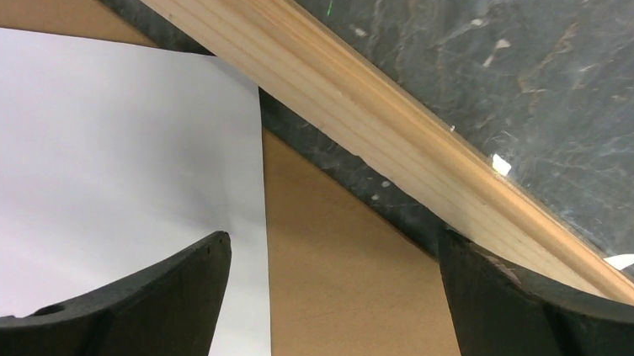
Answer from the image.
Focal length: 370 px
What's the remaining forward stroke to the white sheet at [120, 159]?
Around 0.024m.

